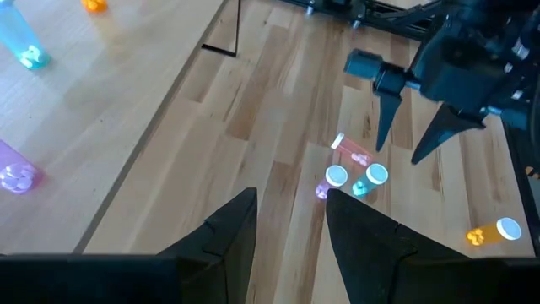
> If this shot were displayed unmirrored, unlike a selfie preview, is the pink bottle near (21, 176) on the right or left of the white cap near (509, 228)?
left
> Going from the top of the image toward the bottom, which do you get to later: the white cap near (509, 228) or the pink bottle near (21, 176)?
the white cap
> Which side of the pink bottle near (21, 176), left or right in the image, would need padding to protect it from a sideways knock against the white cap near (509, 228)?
right
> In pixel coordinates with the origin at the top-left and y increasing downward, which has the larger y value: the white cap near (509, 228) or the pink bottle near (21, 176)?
the white cap
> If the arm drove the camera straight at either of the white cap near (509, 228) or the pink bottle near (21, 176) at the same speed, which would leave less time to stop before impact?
the pink bottle
